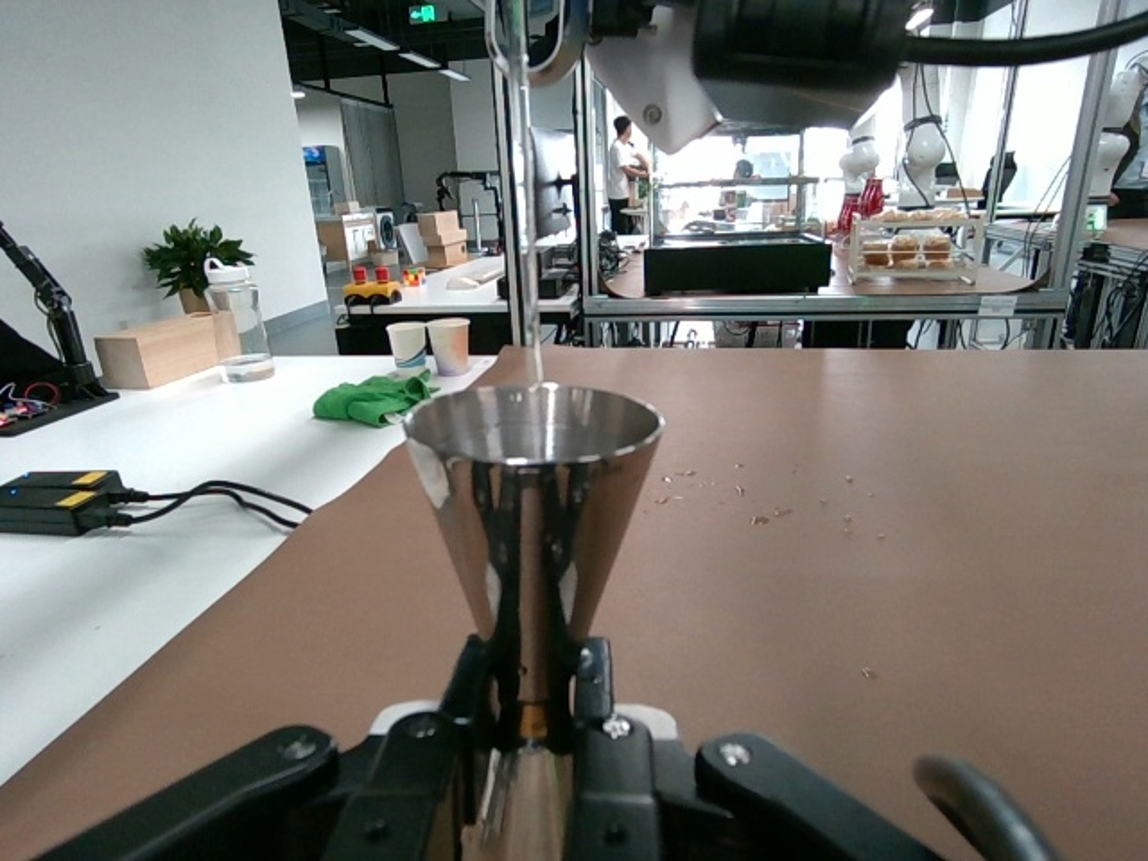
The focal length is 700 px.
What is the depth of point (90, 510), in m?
0.676
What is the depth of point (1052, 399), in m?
0.907
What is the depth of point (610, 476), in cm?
11.4
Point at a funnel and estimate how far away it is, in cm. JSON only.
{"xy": [531, 474], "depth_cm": 10.9}
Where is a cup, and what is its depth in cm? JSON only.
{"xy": [449, 332], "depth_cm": 116.8}
